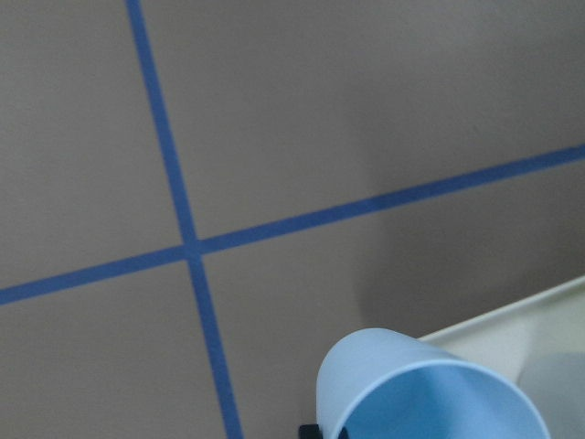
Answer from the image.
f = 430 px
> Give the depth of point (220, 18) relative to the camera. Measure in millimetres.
298
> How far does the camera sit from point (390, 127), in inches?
11.3
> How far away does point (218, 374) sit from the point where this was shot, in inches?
10.3
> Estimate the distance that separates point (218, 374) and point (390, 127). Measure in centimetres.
19.5
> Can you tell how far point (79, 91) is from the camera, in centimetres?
28.9
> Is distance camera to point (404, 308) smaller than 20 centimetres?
No
